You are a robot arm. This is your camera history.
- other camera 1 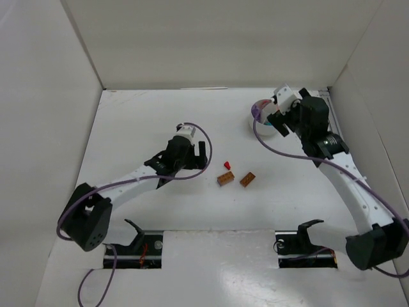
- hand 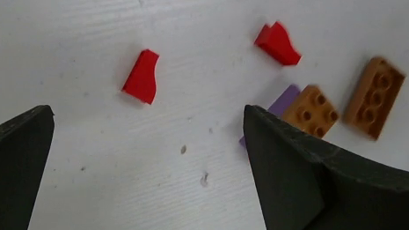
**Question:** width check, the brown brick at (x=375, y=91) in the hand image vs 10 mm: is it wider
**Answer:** Yes.

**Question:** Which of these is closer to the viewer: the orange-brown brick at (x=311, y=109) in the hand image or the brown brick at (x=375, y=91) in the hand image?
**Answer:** The orange-brown brick.

